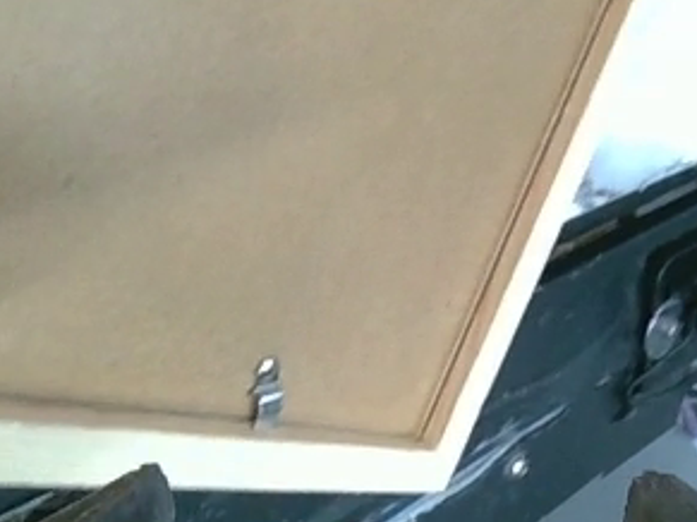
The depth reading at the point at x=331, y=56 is 240 millimeters.
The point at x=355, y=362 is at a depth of 282 millimeters.
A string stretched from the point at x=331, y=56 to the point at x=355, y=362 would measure 91 millimeters.
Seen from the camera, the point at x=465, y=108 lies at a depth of 279 millimeters.
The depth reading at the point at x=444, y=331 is 305 millimeters.
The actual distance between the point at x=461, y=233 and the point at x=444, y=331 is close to 33 millimeters.
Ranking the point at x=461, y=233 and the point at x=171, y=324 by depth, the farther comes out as the point at x=461, y=233.
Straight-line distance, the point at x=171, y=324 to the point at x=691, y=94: 237 millimeters.
